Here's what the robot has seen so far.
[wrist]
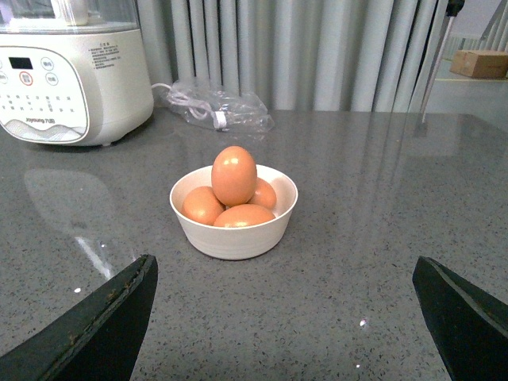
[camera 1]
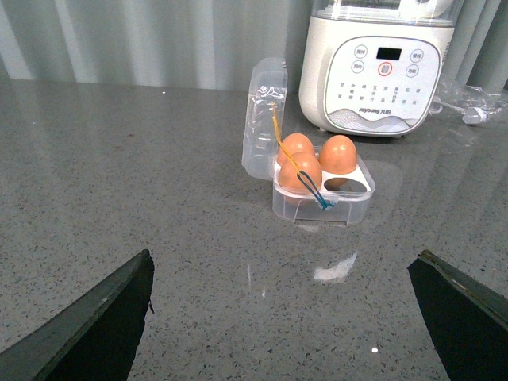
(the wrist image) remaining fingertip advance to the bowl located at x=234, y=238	13 centimetres
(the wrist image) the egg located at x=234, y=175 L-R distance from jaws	Left 3 centimetres
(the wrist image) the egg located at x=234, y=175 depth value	28 centimetres
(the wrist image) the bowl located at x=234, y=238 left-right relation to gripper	Left
